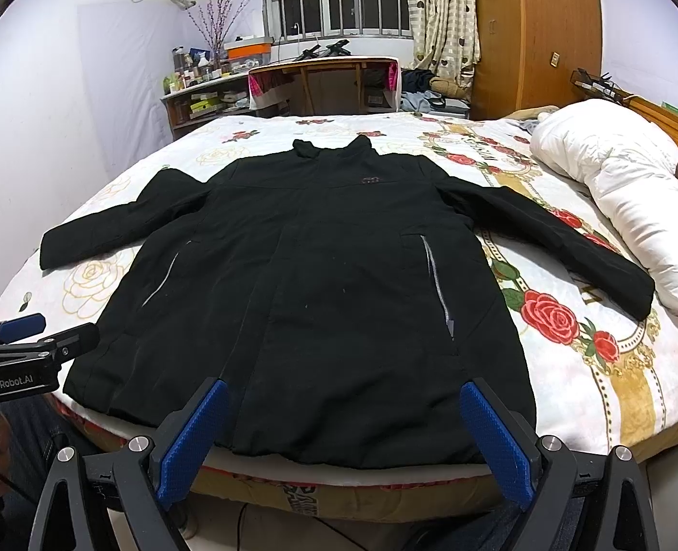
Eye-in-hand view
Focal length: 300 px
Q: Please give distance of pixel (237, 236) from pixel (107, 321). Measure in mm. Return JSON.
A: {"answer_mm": 221}
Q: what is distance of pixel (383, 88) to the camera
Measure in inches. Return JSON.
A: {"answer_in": 64.5}
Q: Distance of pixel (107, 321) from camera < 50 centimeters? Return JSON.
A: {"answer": true}
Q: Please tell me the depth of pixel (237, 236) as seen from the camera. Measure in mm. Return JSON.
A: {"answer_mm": 404}
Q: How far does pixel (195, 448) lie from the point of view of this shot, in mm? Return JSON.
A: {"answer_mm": 76}
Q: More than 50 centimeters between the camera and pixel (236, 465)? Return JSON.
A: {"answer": false}
